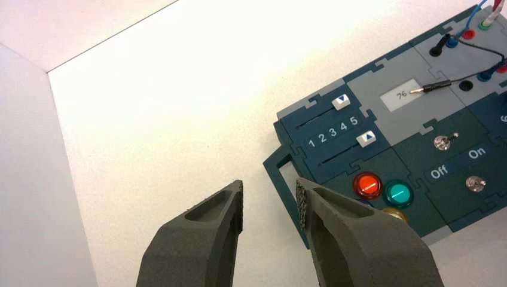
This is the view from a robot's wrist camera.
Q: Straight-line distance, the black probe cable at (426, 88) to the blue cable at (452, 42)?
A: 7.3 cm.
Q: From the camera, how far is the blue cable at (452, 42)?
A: 32.3 cm.
